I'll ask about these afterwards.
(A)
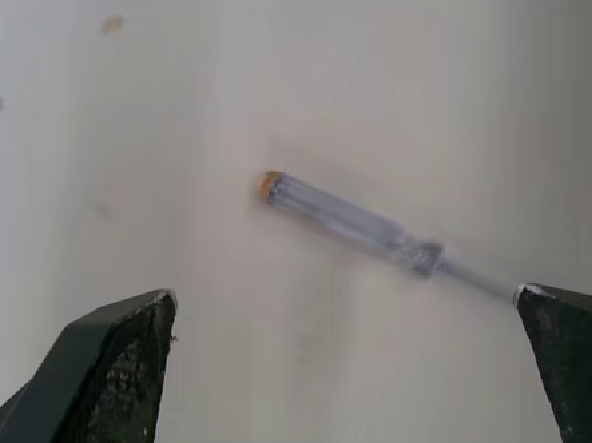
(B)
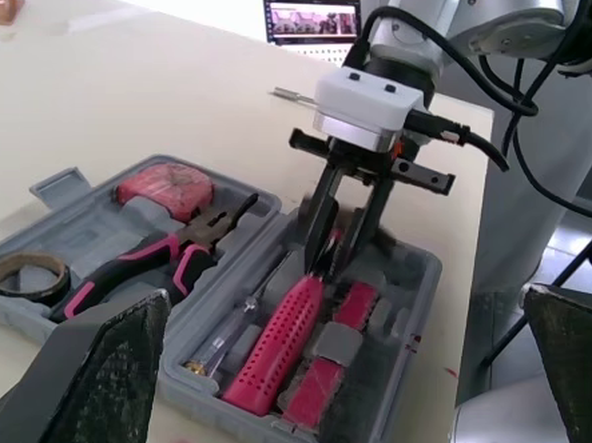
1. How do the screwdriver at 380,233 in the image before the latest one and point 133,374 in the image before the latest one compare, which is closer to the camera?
Point 133,374 in the image before the latest one
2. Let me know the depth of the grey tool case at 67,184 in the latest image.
0.360 metres
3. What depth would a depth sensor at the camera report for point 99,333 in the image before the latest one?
0.072 metres
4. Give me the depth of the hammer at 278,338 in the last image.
0.274 metres
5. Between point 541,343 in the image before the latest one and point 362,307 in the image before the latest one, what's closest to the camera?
Point 541,343 in the image before the latest one
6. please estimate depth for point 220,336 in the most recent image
0.281 metres
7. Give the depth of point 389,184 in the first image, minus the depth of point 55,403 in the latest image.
0.122 metres
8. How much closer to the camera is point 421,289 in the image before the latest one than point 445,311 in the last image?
0.177 metres
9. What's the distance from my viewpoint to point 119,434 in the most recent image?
0.075 metres
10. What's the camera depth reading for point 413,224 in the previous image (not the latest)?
0.178 metres
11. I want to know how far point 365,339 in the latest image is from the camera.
0.299 metres
